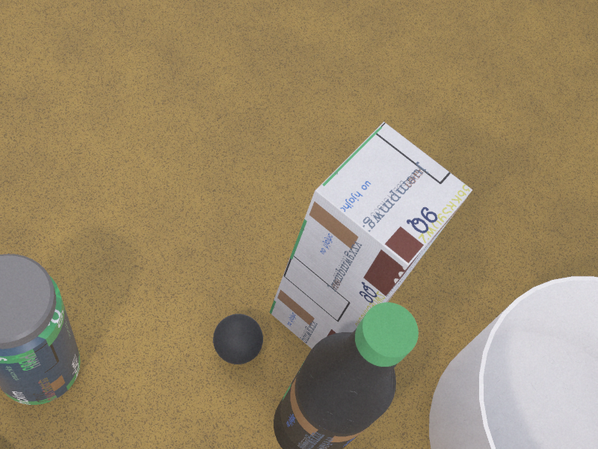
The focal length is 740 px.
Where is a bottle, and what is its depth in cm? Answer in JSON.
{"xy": [345, 382], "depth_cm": 42.5}
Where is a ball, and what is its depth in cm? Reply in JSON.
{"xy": [238, 339], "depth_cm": 56.7}
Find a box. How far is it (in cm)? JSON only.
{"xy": [364, 235], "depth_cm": 43.5}
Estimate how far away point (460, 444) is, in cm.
53.1
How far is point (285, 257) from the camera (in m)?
0.648
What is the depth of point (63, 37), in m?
0.715
